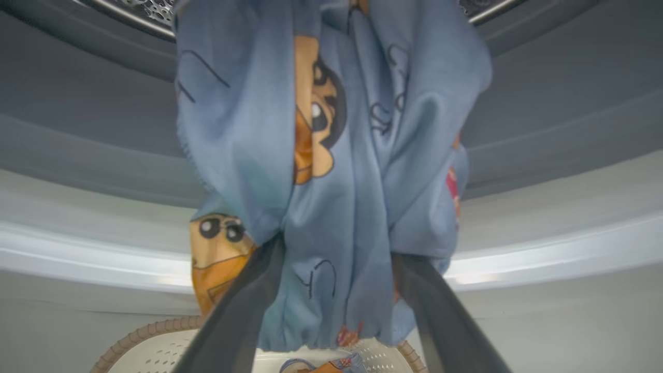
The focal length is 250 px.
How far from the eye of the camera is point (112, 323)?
0.892 ft

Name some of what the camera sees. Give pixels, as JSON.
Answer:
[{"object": "light blue garment", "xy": [336, 155]}]
